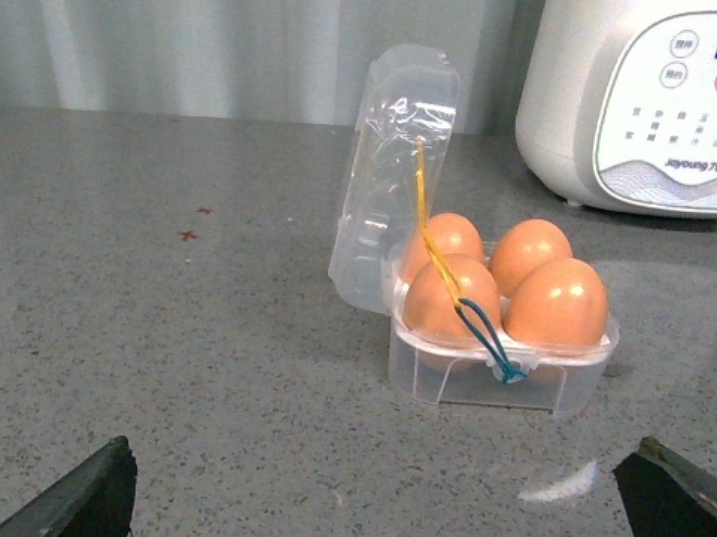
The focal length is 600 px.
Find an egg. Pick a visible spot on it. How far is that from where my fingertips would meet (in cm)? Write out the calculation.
Where the fingertips would meet: pixel (375, 459), depth ≈ 10.2 cm
Egg: pixel (558, 306), depth ≈ 24.9 cm
Forward = object depth - fingertip depth = 24.9 - 10.2 = 14.7 cm
Right of the fingertips ≈ 8.9 cm
Down from the fingertips ≈ -3.3 cm
Distance = √(forward² + right² + down²) = √(14.7² + 8.9² + (-3.3)²) = 17.5 cm
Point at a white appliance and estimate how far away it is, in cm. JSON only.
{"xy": [661, 102], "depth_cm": 41.3}
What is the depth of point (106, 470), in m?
0.088
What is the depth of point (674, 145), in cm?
42.6
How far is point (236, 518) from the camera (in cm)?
21.1
